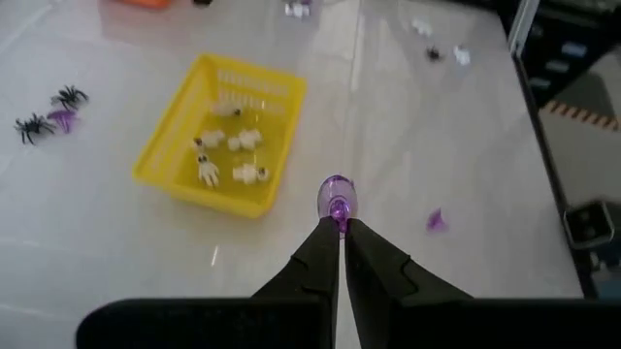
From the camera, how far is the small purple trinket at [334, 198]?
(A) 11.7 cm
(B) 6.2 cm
A
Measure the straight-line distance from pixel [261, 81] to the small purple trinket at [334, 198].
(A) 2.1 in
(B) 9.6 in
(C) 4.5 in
B
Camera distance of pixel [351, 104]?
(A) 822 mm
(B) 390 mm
B
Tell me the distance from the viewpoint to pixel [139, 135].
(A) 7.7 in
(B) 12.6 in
B
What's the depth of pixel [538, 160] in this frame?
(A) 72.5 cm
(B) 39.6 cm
B
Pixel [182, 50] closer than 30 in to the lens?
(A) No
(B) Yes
B
